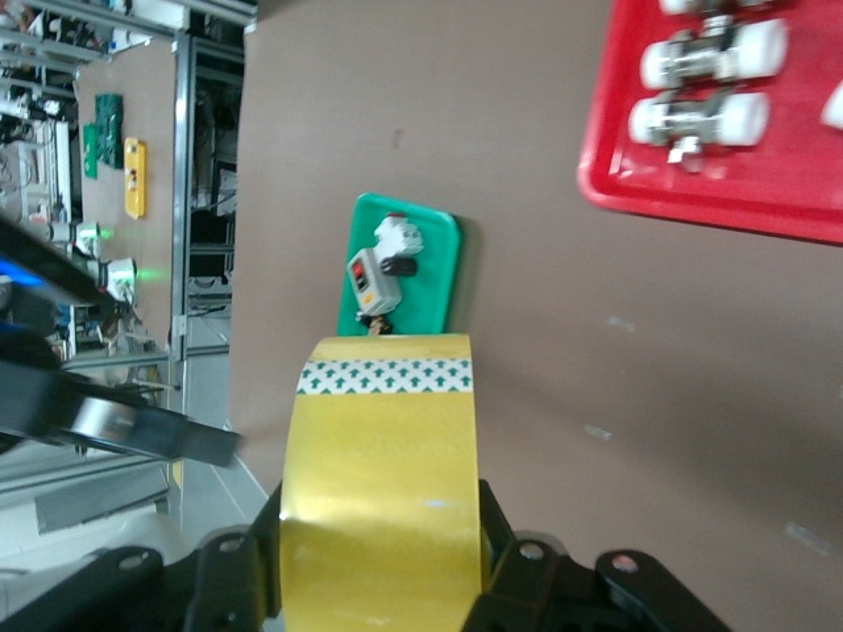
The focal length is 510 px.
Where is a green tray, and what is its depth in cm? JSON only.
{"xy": [419, 315], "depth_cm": 80.2}
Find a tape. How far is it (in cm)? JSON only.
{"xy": [378, 500], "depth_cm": 10.9}
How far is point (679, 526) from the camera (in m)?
0.515
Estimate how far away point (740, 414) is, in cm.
46.6
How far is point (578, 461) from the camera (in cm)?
60.3
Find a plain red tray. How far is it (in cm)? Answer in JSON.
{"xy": [777, 187], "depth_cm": 43.2}
